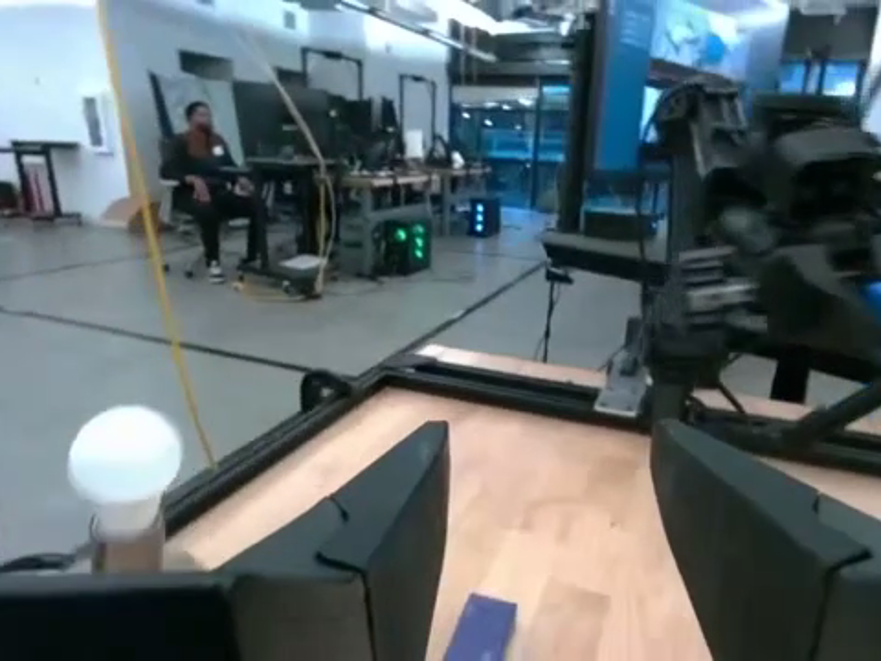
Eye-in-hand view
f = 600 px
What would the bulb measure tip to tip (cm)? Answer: 8
